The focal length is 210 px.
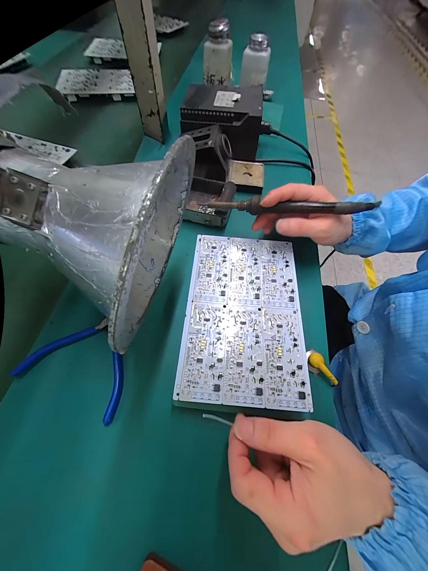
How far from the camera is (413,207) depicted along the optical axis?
0.921 ft

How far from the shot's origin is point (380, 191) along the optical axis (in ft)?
5.080

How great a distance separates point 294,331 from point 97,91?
2.295ft

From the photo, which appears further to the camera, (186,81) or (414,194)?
(186,81)

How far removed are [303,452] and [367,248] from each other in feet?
0.854

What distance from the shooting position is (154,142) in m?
0.425

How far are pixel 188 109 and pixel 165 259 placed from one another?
0.897 feet

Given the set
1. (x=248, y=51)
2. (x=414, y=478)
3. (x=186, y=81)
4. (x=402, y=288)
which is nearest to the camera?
(x=414, y=478)

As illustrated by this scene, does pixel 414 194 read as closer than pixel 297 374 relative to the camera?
No

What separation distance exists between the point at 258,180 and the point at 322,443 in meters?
0.377

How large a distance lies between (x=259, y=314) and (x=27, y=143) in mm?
540

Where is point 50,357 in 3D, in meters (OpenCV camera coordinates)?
(-0.184, 0.080, 0.233)

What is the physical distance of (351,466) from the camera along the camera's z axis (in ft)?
0.481

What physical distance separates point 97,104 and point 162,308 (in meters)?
0.592

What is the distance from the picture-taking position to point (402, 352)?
0.706 ft

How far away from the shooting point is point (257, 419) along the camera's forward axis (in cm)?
17.9

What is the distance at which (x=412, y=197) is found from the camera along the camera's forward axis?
0.930 ft

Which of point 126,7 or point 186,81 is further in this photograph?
point 186,81

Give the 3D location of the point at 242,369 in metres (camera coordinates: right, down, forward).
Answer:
(0.030, 0.088, 0.217)

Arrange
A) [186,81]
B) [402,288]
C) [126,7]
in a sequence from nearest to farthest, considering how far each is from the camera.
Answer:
[402,288]
[126,7]
[186,81]

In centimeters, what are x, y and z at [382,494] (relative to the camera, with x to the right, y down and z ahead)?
(11.7, 14.5, 14.5)

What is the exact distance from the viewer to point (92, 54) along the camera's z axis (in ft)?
2.000

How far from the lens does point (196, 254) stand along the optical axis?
0.286 metres
